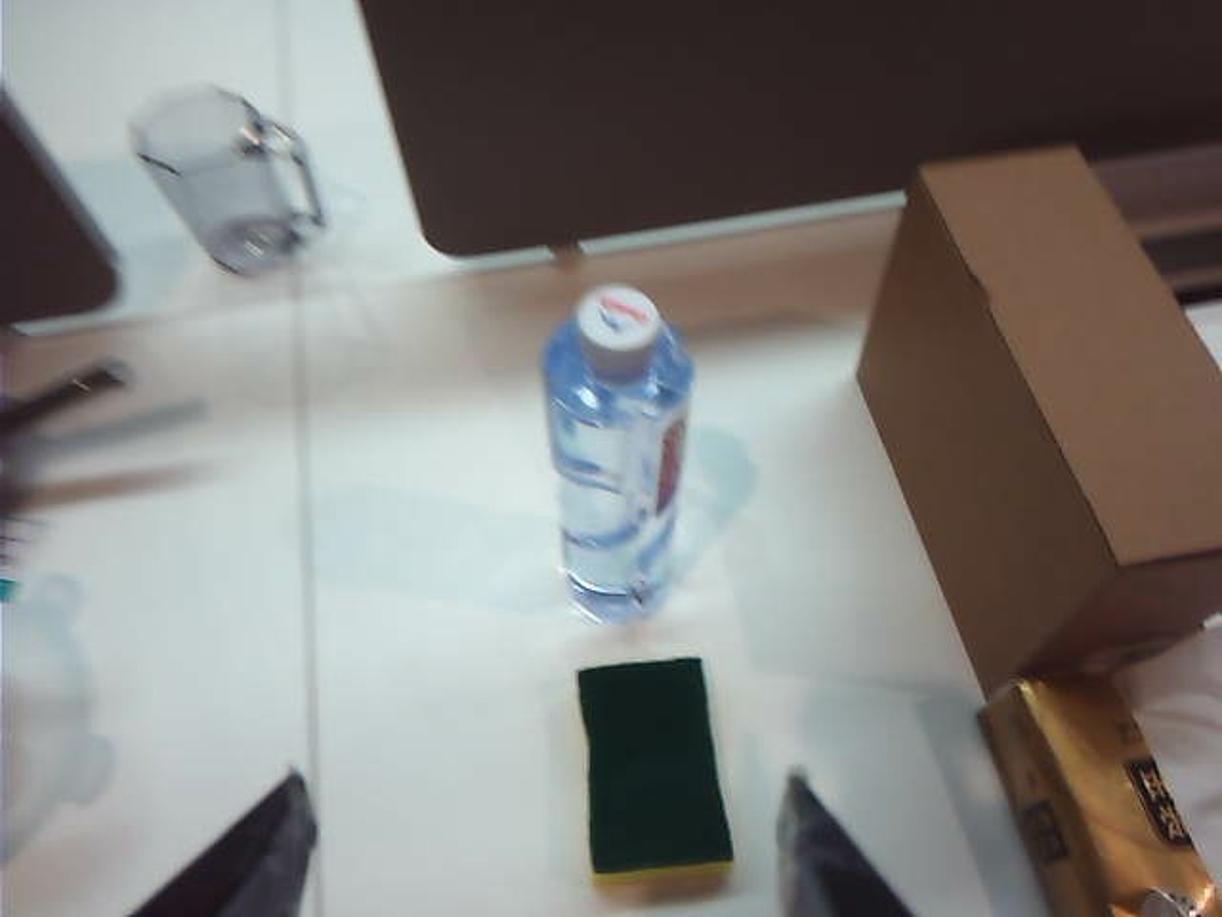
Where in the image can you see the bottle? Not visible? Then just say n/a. <615, 461>
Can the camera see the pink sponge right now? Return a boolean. false
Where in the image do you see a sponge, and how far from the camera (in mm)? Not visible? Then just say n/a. <653, 767>, 447 mm
